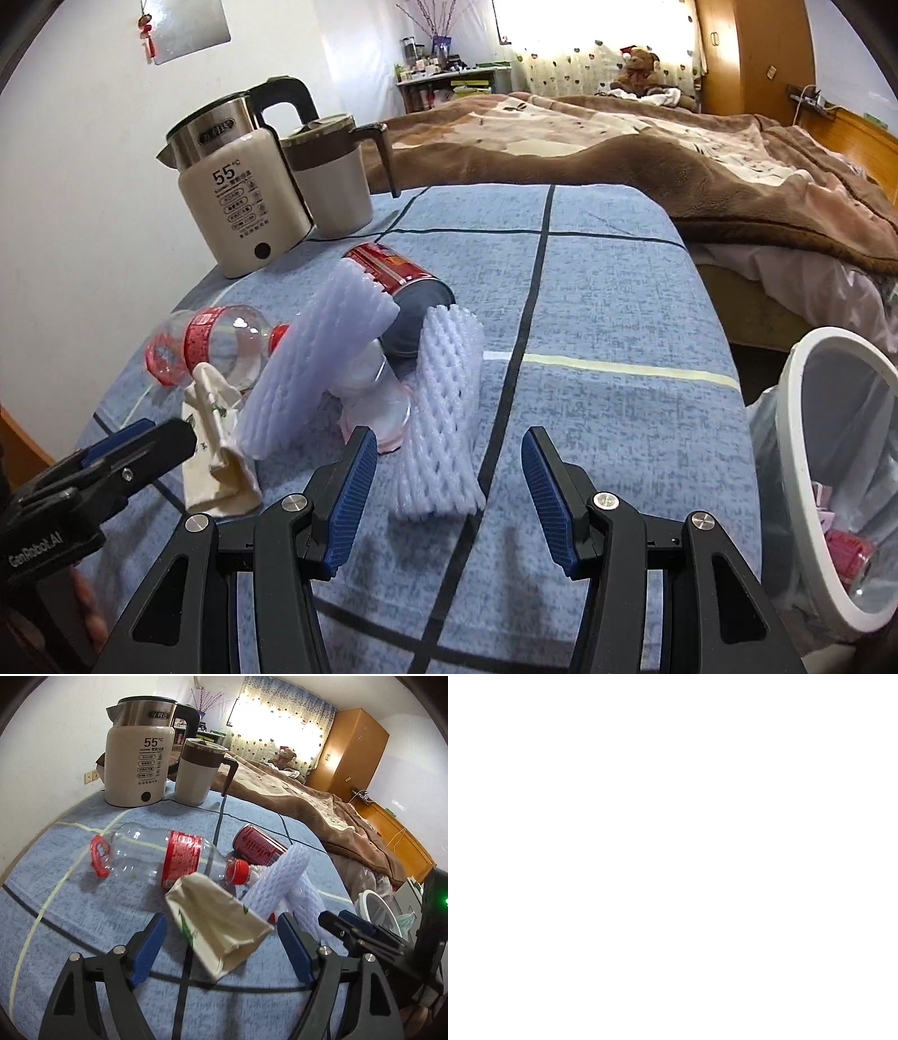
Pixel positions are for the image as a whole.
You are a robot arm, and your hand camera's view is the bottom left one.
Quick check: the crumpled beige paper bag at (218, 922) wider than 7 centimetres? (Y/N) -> N.
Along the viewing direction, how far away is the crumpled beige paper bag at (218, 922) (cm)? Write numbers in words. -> Fourteen centimetres.
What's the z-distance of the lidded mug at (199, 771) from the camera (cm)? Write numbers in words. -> Twenty-nine centimetres.
